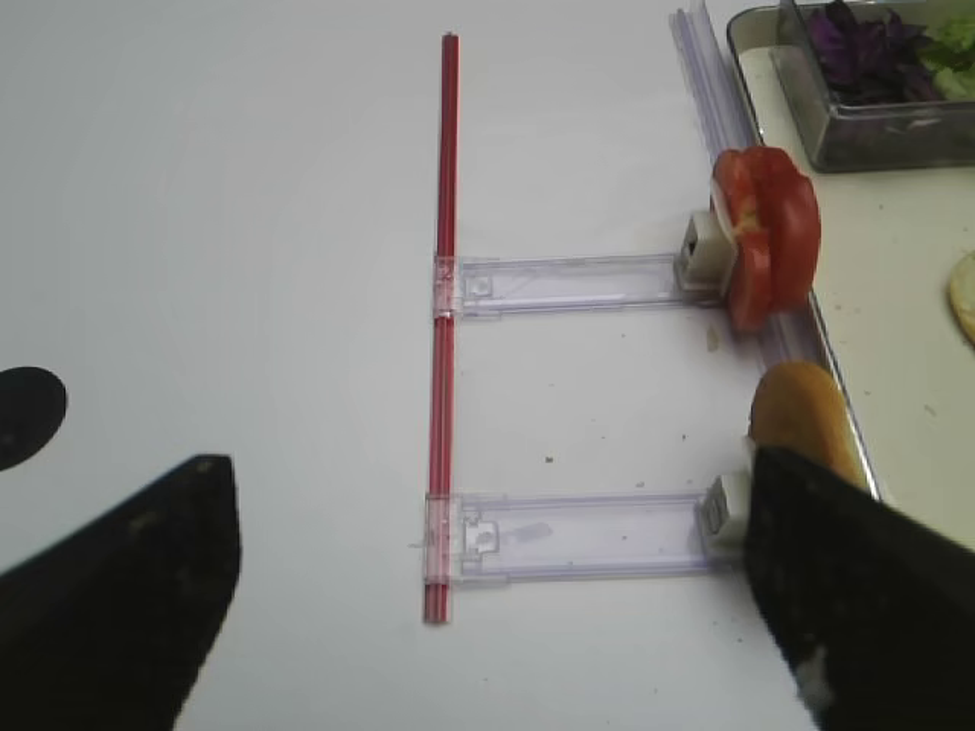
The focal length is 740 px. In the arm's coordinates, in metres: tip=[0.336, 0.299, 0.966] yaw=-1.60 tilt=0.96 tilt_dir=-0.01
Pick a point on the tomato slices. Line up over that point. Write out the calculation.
Tomato slices: pixel (765, 235)
Spot straight below the gripper: (499, 697)
Error right in the image ≈ 0.124 m
Error up in the image ≈ 0.182 m
Image right, in the arm's axes = (cos(yaw), sin(yaw)) = (cos(-1.60), sin(-1.60)) = (-0.029, -1.000)
Image up, in the arm's axes = (-sin(yaw), cos(yaw)) = (1.000, -0.029)
Move = error right × image right + error up × image up = 0.124 × (-0.029, -1.000) + 0.182 × (1.000, -0.029) = (0.178, -0.129) m
New position = tip + move = (0.336, 0.299) + (0.178, -0.129) = (0.514, 0.170) m
Length of the move = √(0.178² + (-0.129)²) = 0.220 m
Lined up before moving (within 0.02 m)? 0.220 ≥ 0.02, so no
